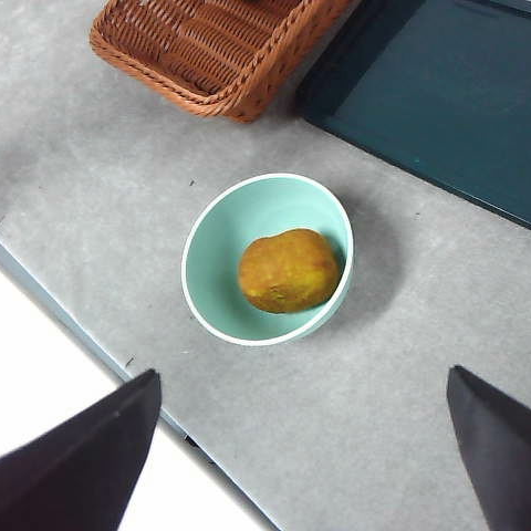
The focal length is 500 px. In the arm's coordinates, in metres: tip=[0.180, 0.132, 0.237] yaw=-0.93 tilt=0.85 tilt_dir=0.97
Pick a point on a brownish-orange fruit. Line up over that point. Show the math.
Brownish-orange fruit: at (289, 271)
Where the gripper would land: (420, 447)
Offset right in the image ≈ -0.066 m
Offset up in the image ≈ 0.103 m
Image right, in the arm's axes = (cos(yaw), sin(yaw)) = (cos(-0.93), sin(-0.93)) = (0.598, -0.802)
Image up, in the arm's axes = (-sin(yaw), cos(yaw)) = (0.802, 0.598)
Move = offset right × image right + offset up × image up = -0.066 × (0.598, -0.802) + 0.103 × (0.802, 0.598) = (0.043, 0.115) m
Goal = tip + move = (0.180, 0.132) + (0.043, 0.115) = (0.223, 0.247) m
Distance to move = √(0.043² + 0.115²) = 0.123 m
Already lined up (within 0.02 m)? 0.123 ≥ 0.02, so no
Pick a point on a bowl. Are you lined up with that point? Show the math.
Bowl: at (267, 205)
Where the gripper would land: (420, 447)
Offset right in the image ≈ -0.089 m
Offset up in the image ≈ 0.163 m
Image right, in the arm's axes = (cos(yaw), sin(yaw)) = (cos(-0.93), sin(-0.93)) = (0.598, -0.802)
Image up, in the arm's axes = (-sin(yaw), cos(yaw)) = (0.802, 0.598)
Move = offset right × image right + offset up × image up = -0.089 × (0.598, -0.802) + 0.163 × (0.802, 0.598) = (0.078, 0.169) m
Goal = tip + move = (0.180, 0.132) + (0.078, 0.169) = (0.258, 0.301) m
Distance to move = √(0.078² + 0.169²) = 0.186 m
Lined up (within 0.02 m)? 0.186 ≥ 0.02, so no
